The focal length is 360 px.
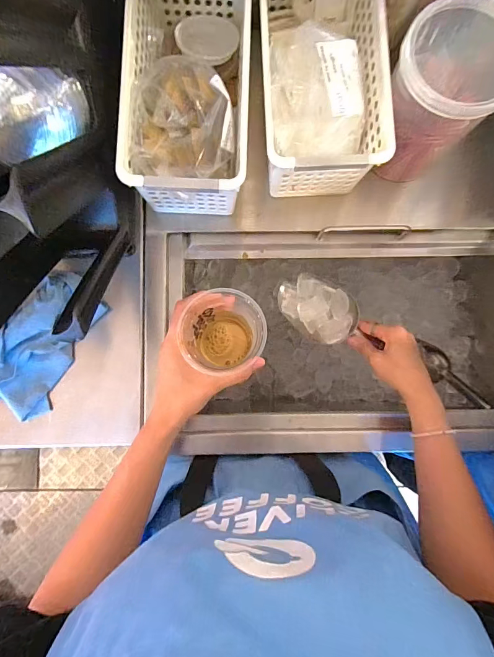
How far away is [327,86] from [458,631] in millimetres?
444

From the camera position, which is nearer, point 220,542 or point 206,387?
point 220,542

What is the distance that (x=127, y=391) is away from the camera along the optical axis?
1.567 feet

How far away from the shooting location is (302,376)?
799 millimetres

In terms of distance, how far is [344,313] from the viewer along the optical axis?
1.761 ft

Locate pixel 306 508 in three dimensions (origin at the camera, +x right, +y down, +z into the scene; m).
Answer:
(0.048, 0.146, 0.297)

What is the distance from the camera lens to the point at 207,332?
48.0 cm

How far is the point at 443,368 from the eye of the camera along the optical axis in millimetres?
654

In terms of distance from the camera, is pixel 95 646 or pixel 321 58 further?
pixel 321 58

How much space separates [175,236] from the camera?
0.502 m

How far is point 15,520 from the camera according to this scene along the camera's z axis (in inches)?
48.42

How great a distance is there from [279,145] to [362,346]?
287mm

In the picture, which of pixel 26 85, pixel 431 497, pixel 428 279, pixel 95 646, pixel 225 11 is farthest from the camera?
pixel 428 279

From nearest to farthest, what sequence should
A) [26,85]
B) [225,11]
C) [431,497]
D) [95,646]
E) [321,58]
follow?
1. [95,646]
2. [26,85]
3. [321,58]
4. [431,497]
5. [225,11]

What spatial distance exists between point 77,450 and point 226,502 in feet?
3.764

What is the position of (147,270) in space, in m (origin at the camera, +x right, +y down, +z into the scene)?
(-0.137, -0.080, 0.498)

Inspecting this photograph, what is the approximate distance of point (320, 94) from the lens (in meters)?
0.370

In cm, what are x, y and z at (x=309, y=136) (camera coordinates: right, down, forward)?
(7.1, -22.0, 41.2)

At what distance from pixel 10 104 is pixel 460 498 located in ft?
1.889

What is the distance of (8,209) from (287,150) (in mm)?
301

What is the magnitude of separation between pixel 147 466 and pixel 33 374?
0.698 feet

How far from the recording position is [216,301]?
0.409 meters

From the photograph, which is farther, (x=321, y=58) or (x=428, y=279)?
(x=428, y=279)
